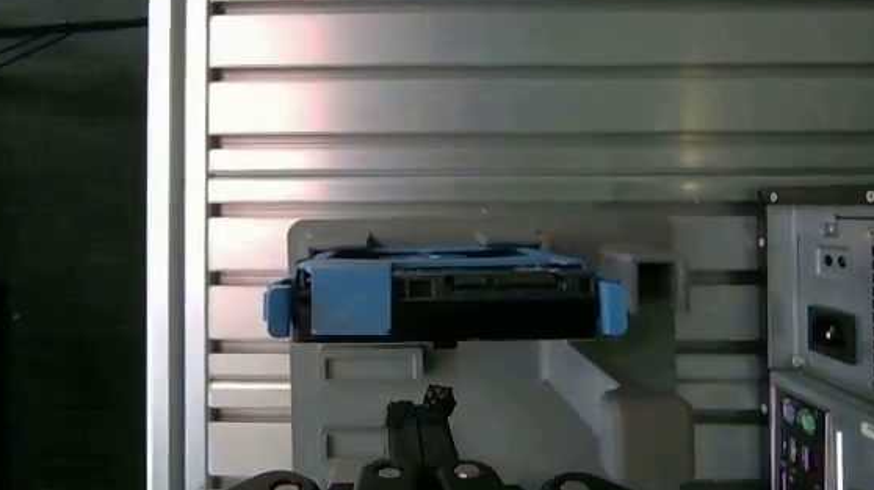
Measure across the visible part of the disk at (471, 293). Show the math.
Actual size ≈ 11.2 cm
Edges: (269, 289), (626, 297)
Size in pixels = √((626 − 269)² + (297 − 289)²) = 357 px
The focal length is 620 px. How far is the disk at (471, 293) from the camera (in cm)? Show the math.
Depth = focal length × actual size / size in pixels = 620 × 11.2 / 357 = 19.5 cm
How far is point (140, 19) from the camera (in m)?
1.193
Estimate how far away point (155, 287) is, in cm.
36.1
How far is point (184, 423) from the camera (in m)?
0.363
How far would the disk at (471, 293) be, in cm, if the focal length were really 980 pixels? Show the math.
Depth = focal length × actual size / size in pixels = 980 × 11.2 / 357 = 30.7 cm
